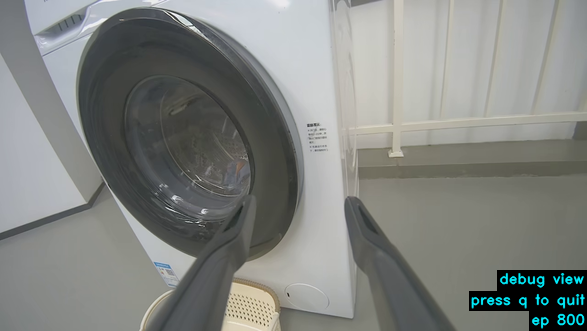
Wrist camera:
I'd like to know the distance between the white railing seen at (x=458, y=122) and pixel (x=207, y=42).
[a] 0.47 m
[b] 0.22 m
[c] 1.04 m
[c] 1.04 m
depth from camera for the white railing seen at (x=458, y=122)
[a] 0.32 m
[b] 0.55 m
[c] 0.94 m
[c] 0.94 m
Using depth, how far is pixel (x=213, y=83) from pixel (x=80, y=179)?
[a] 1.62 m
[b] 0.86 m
[a] 1.62 m
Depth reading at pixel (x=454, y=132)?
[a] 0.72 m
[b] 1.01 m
[b] 1.01 m
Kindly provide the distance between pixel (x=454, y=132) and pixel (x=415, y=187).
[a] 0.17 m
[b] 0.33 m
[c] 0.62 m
[b] 0.33 m
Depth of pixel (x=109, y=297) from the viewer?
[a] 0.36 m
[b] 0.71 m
[b] 0.71 m
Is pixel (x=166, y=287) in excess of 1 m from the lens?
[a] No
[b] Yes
[a] No
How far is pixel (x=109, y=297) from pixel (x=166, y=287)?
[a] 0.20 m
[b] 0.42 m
[a] 0.20 m
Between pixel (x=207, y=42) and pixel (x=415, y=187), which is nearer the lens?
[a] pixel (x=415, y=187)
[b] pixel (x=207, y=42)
[b] pixel (x=207, y=42)
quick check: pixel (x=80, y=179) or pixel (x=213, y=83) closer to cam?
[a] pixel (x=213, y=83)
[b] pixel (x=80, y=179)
[a] pixel (x=213, y=83)
